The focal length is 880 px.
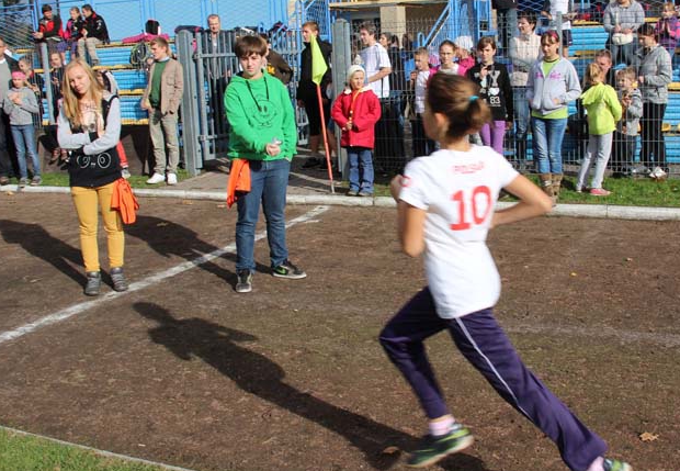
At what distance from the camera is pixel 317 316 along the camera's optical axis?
684 centimetres

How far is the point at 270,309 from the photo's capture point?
708 cm

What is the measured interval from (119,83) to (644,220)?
496 inches

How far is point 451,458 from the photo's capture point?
4.46 metres

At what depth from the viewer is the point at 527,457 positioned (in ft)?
14.5

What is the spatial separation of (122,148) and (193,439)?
1001 cm

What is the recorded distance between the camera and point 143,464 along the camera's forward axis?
4.37m

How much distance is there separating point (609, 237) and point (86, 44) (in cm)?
1439

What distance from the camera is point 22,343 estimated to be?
6.48m

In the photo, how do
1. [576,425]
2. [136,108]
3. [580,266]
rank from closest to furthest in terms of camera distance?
1. [576,425]
2. [580,266]
3. [136,108]

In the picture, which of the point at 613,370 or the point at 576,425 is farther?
the point at 613,370

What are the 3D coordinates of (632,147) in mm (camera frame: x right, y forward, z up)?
(3938, 11856, 1182)

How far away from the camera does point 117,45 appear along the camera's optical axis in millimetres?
20637

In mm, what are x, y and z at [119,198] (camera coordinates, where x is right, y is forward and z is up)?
(-1883, 7503, 318)

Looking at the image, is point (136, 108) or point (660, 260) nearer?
point (660, 260)

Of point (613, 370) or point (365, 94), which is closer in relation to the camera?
point (613, 370)

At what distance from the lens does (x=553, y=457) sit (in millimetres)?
4415

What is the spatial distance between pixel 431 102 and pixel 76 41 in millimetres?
18586

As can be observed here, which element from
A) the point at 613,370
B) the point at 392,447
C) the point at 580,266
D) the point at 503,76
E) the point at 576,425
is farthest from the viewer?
the point at 503,76

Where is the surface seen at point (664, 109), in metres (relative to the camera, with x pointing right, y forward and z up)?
(4.34, 11.79, 1.69)

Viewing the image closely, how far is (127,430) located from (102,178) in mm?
3142

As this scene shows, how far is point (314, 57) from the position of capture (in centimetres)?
1162

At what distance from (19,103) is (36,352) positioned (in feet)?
27.4
